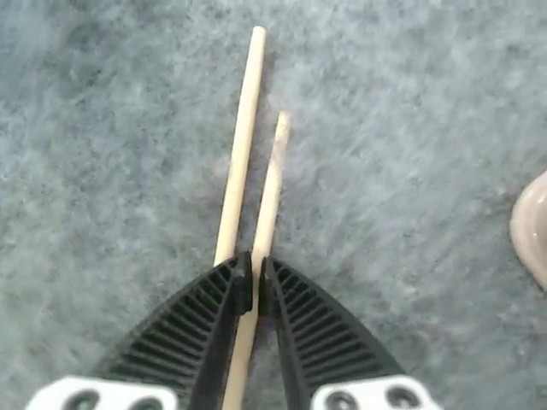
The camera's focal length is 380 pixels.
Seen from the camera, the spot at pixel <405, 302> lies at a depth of 123 mm.
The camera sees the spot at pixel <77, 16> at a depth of 147 mm.
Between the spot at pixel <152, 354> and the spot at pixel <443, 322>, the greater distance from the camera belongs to the spot at pixel <443, 322>.
